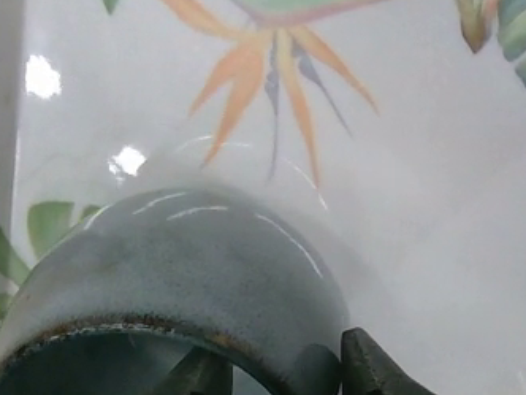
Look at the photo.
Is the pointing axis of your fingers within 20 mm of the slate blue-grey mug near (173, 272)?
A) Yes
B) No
B) No
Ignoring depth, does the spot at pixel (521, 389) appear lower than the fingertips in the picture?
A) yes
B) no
A) yes
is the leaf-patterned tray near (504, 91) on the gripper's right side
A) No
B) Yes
B) Yes
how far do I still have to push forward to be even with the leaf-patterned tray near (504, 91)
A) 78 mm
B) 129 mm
A) 78 mm
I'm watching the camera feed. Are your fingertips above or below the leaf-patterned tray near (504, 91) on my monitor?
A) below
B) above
A) below
